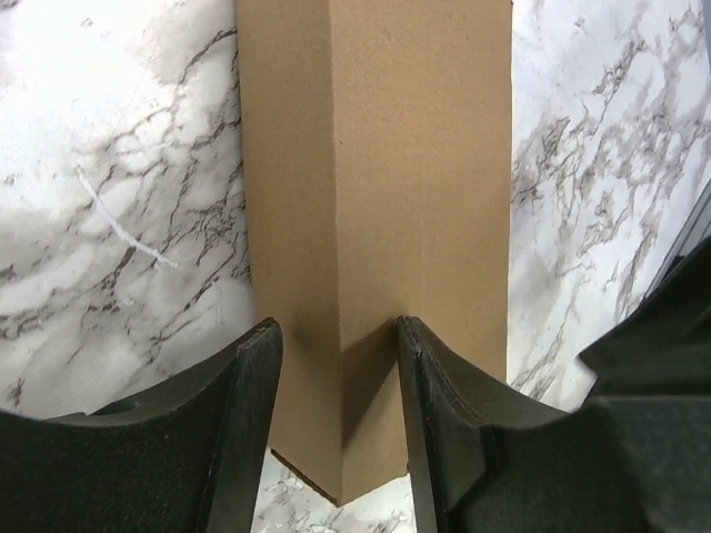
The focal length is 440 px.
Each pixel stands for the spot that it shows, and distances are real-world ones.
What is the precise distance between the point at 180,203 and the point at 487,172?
114 mm

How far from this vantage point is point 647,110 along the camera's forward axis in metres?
0.384

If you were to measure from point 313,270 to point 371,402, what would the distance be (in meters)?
0.048

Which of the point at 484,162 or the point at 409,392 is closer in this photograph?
the point at 409,392

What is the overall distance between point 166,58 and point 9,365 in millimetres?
109

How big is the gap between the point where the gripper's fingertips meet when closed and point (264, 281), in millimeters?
32

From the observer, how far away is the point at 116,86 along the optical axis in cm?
13.8

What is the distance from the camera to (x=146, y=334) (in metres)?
0.150

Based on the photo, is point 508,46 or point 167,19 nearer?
point 167,19

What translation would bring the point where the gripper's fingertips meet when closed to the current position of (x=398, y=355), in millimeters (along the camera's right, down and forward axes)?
(20, 10, 1)

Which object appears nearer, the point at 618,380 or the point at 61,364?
the point at 61,364

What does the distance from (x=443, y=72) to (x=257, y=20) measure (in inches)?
2.58

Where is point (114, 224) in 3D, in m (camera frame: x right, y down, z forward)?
(-0.080, -0.016, 0.142)

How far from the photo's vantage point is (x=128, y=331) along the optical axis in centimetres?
14.7

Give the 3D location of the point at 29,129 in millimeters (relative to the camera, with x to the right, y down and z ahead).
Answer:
(-97, -42, 126)

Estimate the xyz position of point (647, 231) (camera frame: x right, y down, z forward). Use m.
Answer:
(0.271, -0.038, 0.406)

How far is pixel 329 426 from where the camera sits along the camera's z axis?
5.54 inches

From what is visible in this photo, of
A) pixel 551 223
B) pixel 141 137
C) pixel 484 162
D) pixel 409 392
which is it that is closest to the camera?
pixel 409 392

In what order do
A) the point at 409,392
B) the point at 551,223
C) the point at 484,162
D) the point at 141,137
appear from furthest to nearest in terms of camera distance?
the point at 551,223
the point at 484,162
the point at 141,137
the point at 409,392

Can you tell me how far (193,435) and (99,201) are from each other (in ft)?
0.332

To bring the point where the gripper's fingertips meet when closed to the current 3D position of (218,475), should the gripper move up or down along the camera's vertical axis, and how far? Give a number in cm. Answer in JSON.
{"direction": "down", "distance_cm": 2.0}

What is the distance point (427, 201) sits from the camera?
15.0 cm

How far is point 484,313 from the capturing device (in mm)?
177

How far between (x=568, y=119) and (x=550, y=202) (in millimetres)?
62

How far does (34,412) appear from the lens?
13.3 centimetres

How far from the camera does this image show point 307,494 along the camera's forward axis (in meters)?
0.198

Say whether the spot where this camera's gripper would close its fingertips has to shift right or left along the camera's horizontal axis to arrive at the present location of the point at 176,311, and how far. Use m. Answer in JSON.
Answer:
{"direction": "left", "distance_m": 0.059}
